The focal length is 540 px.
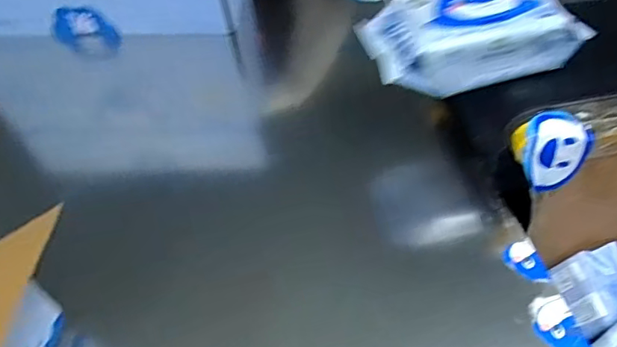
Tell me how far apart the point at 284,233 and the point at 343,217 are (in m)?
0.09

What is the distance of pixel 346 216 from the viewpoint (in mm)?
828

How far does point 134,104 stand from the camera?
104.3cm

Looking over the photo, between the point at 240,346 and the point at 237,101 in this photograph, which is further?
the point at 237,101

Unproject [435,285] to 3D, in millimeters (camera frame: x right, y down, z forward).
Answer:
(187, 165, 766)

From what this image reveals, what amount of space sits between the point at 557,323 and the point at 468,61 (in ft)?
0.91

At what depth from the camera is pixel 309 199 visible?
2.718 feet

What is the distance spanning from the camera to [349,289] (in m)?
0.82

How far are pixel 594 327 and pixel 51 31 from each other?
866 mm

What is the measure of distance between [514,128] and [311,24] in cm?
74.1

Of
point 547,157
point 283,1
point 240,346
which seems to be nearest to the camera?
point 547,157

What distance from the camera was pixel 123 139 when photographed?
1.10 m

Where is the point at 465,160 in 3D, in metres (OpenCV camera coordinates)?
(0.194, -0.017, 0.646)

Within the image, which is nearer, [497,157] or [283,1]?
[497,157]

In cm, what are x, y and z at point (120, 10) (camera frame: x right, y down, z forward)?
(-26.0, -23.2, 86.8)

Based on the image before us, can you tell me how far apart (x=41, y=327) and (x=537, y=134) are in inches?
19.15

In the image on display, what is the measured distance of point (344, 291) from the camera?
82.3 centimetres

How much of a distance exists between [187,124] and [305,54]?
11.63 inches

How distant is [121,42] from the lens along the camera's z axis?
91.3cm

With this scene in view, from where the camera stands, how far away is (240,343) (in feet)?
2.48

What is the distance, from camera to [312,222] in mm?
825

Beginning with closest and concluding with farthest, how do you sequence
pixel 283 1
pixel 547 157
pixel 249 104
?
pixel 547 157, pixel 249 104, pixel 283 1

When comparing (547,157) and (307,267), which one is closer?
(547,157)
